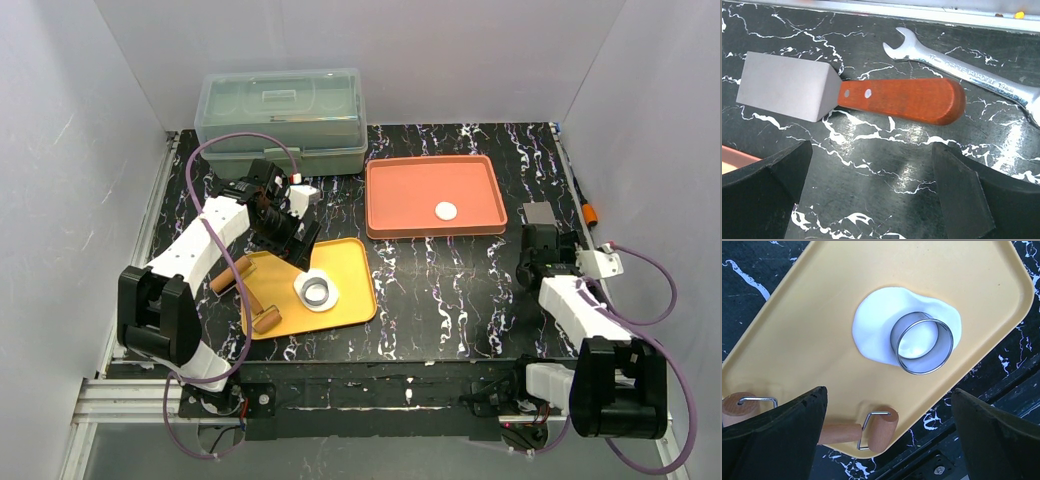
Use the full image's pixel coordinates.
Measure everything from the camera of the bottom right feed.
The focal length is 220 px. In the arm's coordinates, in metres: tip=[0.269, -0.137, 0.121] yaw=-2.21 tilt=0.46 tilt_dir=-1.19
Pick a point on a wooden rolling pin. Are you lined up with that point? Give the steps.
Wooden rolling pin: at (881, 427)
Spot straight below the gripper: (865, 340)
Offset right in the image ≈ 0.010 m
Offset up in the image ≈ -0.102 m
Image right, in the arm's axes = (cos(yaw), sin(yaw)) = (cos(-2.21), sin(-2.21)) = (-0.597, -0.803)
Image up, in the arm's axes = (-sin(yaw), cos(yaw)) = (0.803, -0.597)
Move = offset right * image right + offset up * image up = 0.010 * (-0.597, -0.803) + (-0.102) * (0.803, -0.597) = (-0.088, 0.053) m
New position = tip + move = (0.269, -0.137) + (-0.088, 0.053) = (0.181, -0.084) m
Distance to move = sqrt((-0.088)^2 + 0.053^2) = 0.103 m
Lined up (within 0.02 m)? 0.103 >= 0.02, so no
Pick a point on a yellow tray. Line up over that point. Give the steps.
Yellow tray: at (807, 332)
Spot straight below the gripper: (865, 340)
Offset right in the image ≈ -0.056 m
Offset up in the image ≈ 0.012 m
Image right, in the arm's axes = (cos(yaw), sin(yaw)) = (cos(-2.21), sin(-2.21)) = (-0.597, -0.803)
Image up, in the arm's axes = (-sin(yaw), cos(yaw)) = (0.803, -0.597)
Move = offset right * image right + offset up * image up = -0.056 * (-0.597, -0.803) + 0.012 * (0.803, -0.597) = (0.043, 0.038) m
New position = tip + move = (0.269, -0.137) + (0.043, 0.038) = (0.312, -0.099) m
Distance to move = sqrt(0.043^2 + 0.038^2) = 0.057 m
Lined up already (within 0.02 m)? 0.057 >= 0.02, so no
